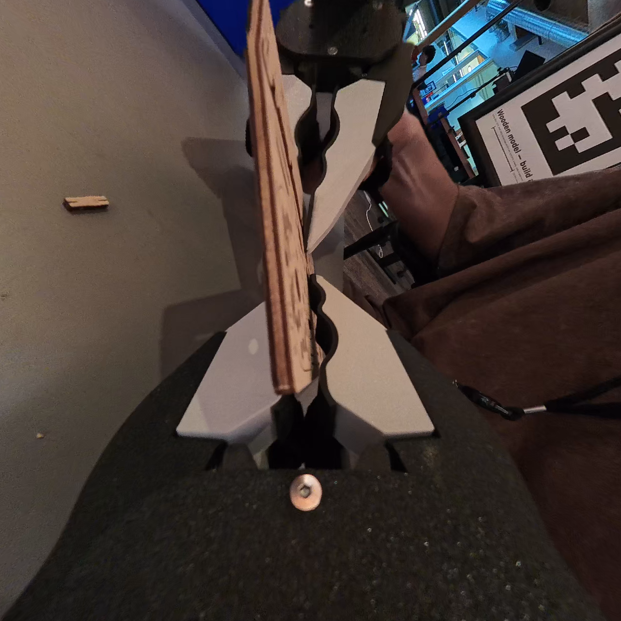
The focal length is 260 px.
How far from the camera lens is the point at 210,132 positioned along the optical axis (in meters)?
0.195

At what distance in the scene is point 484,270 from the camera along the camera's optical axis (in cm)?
29.8

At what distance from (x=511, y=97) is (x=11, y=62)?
68.6 centimetres

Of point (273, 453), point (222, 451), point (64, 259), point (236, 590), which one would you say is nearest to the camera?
point (236, 590)

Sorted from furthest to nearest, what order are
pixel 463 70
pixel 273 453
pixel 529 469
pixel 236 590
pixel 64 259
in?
1. pixel 463 70
2. pixel 529 469
3. pixel 273 453
4. pixel 64 259
5. pixel 236 590

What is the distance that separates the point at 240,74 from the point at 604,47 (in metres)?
0.584

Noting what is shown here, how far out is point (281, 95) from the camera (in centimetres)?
7.5

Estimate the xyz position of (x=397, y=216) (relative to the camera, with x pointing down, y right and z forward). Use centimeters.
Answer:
(-12.2, 11.3, 34.4)

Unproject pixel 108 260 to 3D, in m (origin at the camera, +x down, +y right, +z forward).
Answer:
(-0.022, -0.088, 0.115)

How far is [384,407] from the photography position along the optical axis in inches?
2.77

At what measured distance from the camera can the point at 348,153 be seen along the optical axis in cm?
13.6

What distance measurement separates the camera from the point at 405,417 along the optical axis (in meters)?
0.068

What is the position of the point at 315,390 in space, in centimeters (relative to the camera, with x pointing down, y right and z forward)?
(5.7, 0.3, 19.0)

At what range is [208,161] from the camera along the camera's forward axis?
18.4cm

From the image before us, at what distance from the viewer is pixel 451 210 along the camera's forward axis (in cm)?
32.8

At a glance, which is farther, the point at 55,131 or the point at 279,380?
the point at 55,131

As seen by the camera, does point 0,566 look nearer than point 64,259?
Yes

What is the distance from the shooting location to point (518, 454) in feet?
0.725

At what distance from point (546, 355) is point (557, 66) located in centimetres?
54.1

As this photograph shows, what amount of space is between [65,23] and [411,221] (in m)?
0.326

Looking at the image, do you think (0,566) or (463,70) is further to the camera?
(463,70)

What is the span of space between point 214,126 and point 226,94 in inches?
2.19
